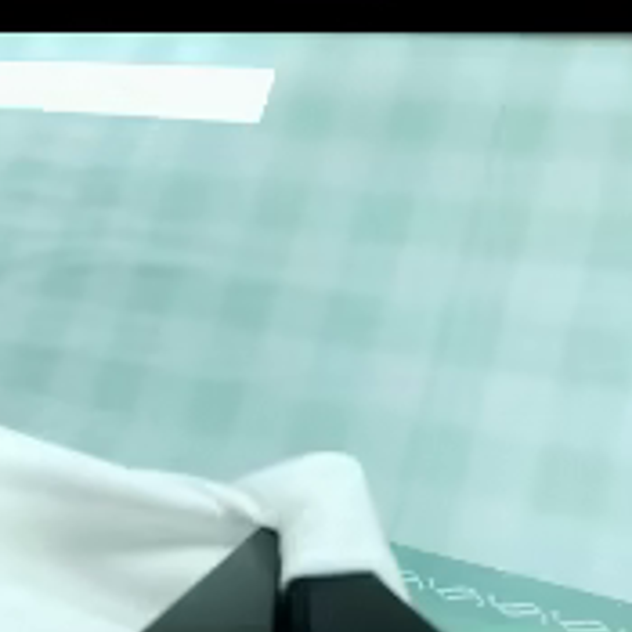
The surface at (489, 171) is how far from the camera?
That's 0.566 metres.
What's the camera depth reading for the surface at (446, 319)?
0.532 metres from the camera.
Depth to the surface at (214, 355), please.
Approximately 0.567 metres.
